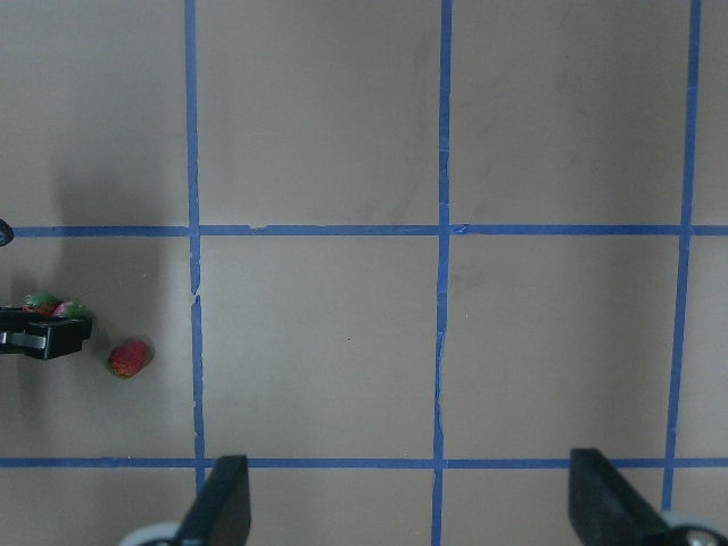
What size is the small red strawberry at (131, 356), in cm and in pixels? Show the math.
True size ≈ 3.9 cm
Opposite edges: (111, 370), (147, 347)
Size in the image = √((147 - 111)² + (370 - 347)²) = 43 px
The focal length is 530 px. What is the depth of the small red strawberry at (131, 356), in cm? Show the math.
Distance = focal length × true size / size in the image = 530 × 3.9 / 43 = 48.1 cm
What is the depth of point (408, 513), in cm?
54.7
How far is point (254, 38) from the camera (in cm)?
49.8
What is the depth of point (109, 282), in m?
0.521
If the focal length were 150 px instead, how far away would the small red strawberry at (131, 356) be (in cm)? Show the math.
Distance = focal length × true size / size in the image = 150 × 3.9 / 43 = 13.6 cm
